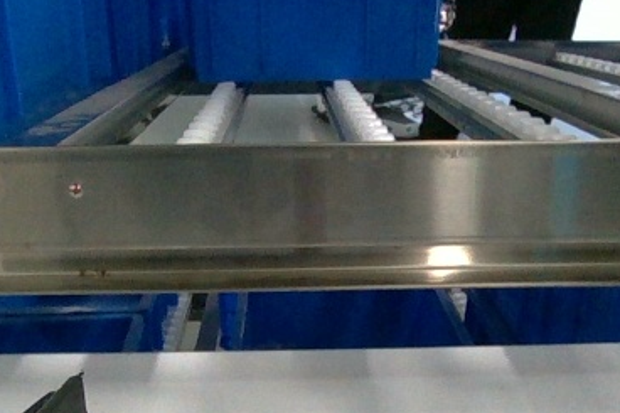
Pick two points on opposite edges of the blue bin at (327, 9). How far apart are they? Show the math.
Real size ≈ 31.7 cm
Endpoints: (190, 11), (439, 9)
Size in pixels = √((439 - 190)² + (11 - 9)²) = 249 px
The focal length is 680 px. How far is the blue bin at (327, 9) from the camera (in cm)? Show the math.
Distance = focal length · real size / size in pixels = 680 · 31.7 / 249 = 86.6 cm
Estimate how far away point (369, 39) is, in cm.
88.2
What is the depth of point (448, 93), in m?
0.837
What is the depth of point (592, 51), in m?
1.348
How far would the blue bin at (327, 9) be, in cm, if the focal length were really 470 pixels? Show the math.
Distance = focal length · real size / size in pixels = 470 · 31.7 / 249 = 59.8 cm
